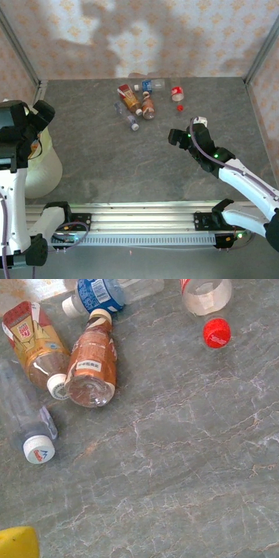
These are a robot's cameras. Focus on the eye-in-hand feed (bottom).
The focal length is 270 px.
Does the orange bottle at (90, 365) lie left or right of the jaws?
left

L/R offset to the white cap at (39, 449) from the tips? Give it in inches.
left by 5.9 inches

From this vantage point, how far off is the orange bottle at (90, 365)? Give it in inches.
11.7 inches

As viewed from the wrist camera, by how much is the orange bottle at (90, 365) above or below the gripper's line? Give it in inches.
up by 0.7 inches

